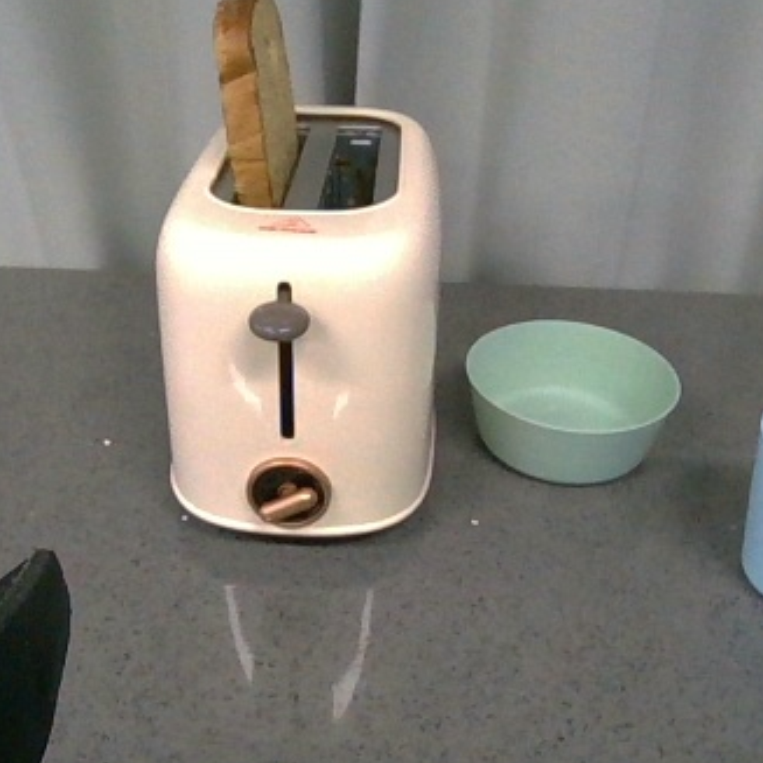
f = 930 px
| the toaster physical width | 12.2 centimeters |
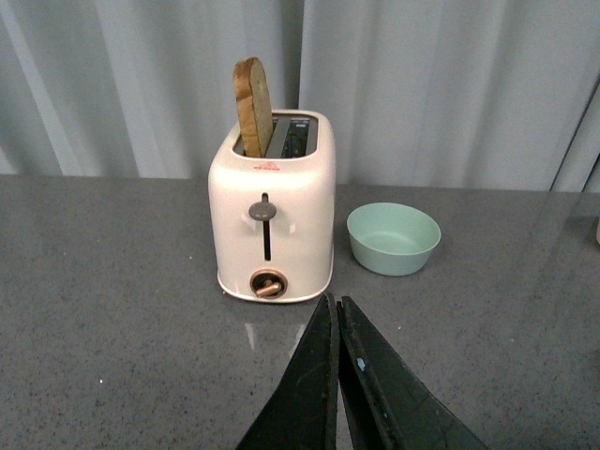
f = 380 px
| the white toaster physical width | 12.0 centimeters |
